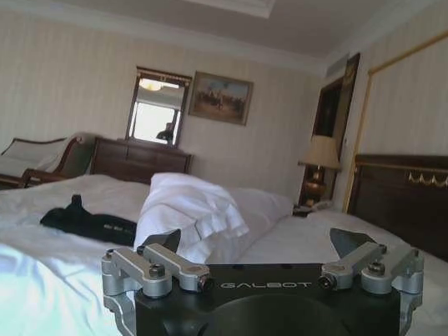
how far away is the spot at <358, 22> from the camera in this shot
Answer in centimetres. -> around 317.0 cm
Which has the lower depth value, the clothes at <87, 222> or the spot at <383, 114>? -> the clothes at <87, 222>
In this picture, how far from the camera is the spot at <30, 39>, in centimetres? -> around 429.2 cm
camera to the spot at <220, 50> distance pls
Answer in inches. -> around 172.1 in
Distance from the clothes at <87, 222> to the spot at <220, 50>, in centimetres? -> around 363.9 cm
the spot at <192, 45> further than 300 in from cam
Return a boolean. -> false
